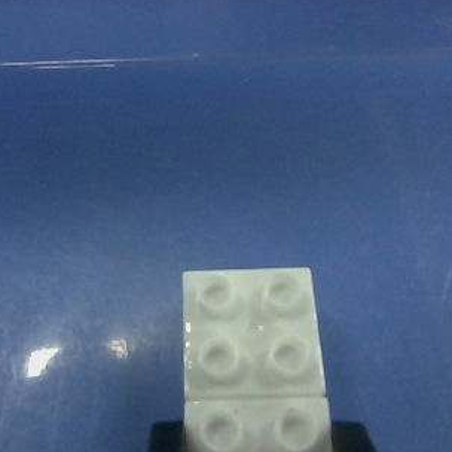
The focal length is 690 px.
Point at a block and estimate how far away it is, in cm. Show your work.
Location: (252, 332)
Edge pixels: (184, 335), (317, 331)
Size in the image = sqrt((317 - 184)^2 + (335 - 331)^2) = 133 px
Actual size: about 3.1 cm
Distance from the camera = focal length * actual size / size in the image = 690 * 3.1 / 133 = 16.1 cm
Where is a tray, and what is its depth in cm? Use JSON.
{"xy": [6, 139], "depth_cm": 21.7}
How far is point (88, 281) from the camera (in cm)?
19.1
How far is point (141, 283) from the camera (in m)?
0.191
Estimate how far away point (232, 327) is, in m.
0.161
